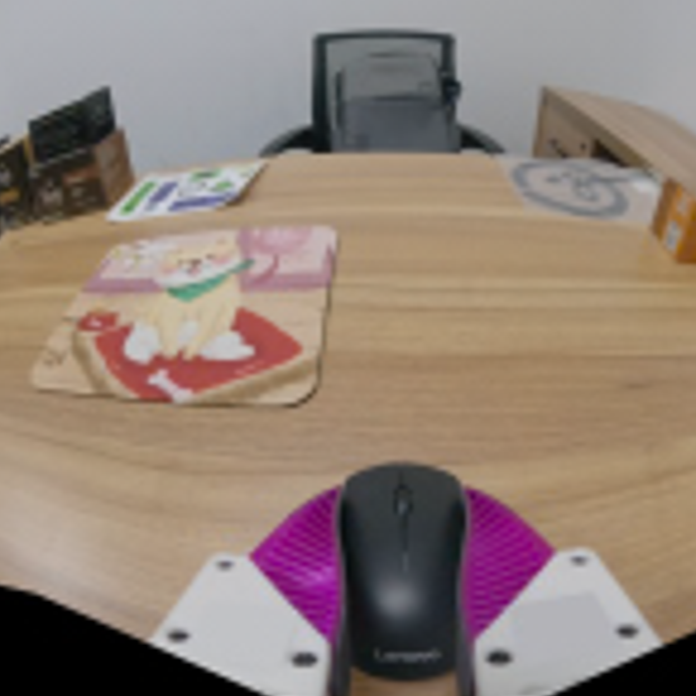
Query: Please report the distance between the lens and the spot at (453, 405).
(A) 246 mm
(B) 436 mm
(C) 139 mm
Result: (A) 246 mm
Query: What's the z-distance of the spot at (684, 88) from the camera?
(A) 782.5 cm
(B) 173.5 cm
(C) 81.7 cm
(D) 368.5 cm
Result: (C) 81.7 cm
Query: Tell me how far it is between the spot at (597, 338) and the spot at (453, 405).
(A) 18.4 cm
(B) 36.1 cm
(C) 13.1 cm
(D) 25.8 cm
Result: (C) 13.1 cm
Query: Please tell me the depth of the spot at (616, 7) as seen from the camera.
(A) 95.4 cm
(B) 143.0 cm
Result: (A) 95.4 cm
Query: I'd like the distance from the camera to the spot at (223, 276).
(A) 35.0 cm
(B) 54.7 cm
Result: (A) 35.0 cm
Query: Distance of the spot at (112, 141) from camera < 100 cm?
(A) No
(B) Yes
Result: (B) Yes
